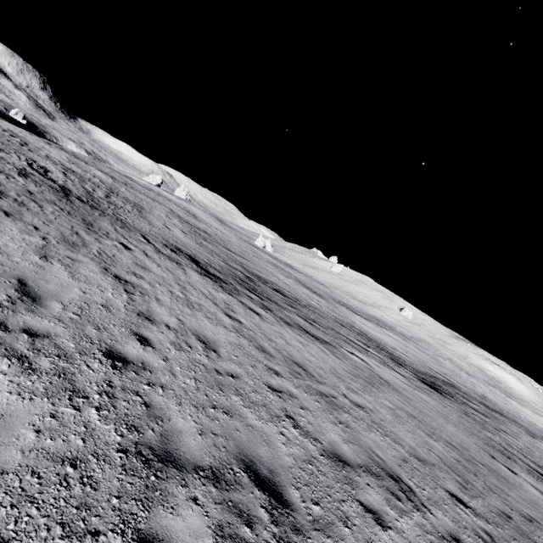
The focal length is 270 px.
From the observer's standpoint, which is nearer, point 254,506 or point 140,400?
point 254,506

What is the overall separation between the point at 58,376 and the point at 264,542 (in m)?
3.73

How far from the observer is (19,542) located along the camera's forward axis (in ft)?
7.80

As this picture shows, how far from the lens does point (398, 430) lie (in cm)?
950

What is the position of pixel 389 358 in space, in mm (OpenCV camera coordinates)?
(10124, 7492, 23391)

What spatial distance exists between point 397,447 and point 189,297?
8.52 meters

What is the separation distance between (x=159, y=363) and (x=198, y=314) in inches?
146

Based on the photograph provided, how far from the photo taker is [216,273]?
17.3 m

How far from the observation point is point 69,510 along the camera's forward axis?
276cm

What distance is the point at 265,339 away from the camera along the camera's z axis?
1077cm

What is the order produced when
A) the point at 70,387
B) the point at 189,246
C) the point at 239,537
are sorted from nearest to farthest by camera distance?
the point at 239,537 → the point at 70,387 → the point at 189,246

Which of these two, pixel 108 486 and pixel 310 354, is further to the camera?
pixel 310 354

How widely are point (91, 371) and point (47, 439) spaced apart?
4.60 feet

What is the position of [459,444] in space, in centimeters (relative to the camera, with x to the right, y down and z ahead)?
(820, 753, 1184)

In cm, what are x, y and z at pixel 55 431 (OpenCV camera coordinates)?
(-269, 199, 338)

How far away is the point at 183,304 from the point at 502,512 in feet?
38.2

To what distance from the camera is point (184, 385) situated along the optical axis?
552 cm

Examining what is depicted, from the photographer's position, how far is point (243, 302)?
46.6 feet

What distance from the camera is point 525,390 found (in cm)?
6109

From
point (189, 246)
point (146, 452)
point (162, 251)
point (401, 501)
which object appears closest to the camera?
point (146, 452)

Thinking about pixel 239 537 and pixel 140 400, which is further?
pixel 140 400

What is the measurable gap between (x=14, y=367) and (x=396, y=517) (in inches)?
282

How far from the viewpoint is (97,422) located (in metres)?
3.79
